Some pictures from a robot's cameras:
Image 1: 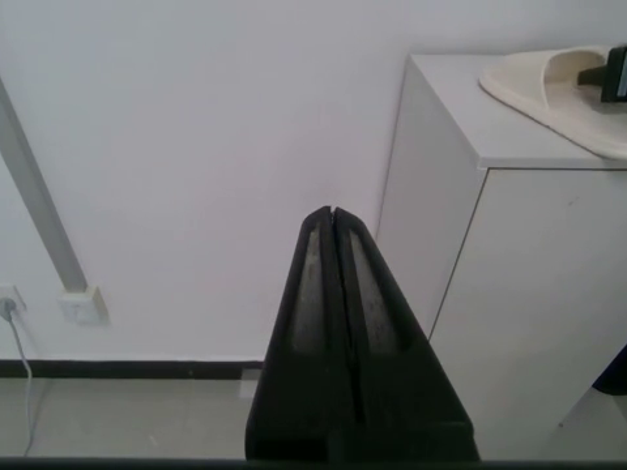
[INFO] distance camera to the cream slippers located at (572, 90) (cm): 44.3
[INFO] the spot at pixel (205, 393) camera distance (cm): 99.7
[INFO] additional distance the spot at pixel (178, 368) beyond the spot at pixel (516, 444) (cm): 27.7
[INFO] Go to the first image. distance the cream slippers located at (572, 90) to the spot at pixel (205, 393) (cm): 91.8
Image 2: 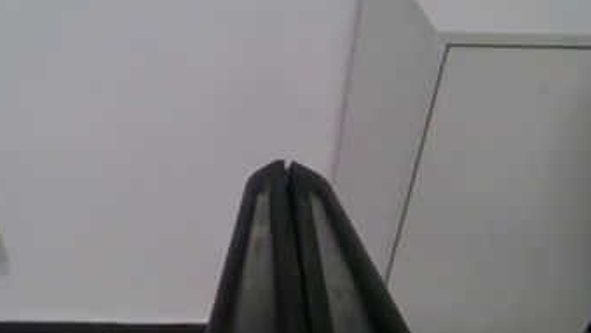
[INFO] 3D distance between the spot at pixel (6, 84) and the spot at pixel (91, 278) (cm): 37.7
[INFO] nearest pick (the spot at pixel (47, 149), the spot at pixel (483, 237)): spot at pixel (483, 237)
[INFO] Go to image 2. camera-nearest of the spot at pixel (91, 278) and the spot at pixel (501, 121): spot at pixel (501, 121)
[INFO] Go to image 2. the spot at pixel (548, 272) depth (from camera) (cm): 61.6
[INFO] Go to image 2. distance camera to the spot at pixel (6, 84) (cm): 73.7
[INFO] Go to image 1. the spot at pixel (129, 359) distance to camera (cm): 97.4
